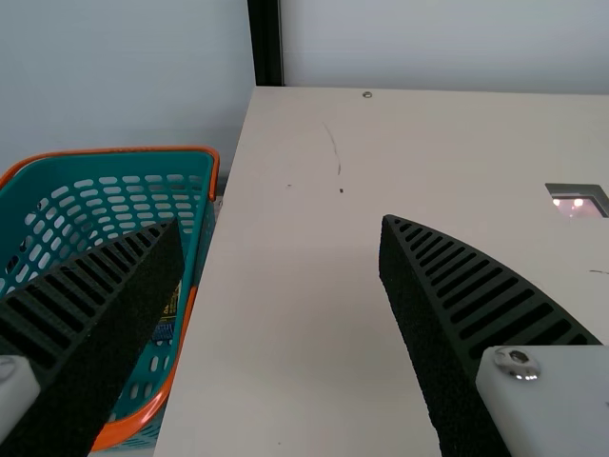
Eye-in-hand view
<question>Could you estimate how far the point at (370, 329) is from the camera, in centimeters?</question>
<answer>30.3 cm</answer>
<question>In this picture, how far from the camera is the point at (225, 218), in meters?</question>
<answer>0.379 m</answer>
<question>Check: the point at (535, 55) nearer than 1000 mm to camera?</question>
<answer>Yep</answer>
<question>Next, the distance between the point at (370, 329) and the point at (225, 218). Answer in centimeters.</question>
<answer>18.0 cm</answer>
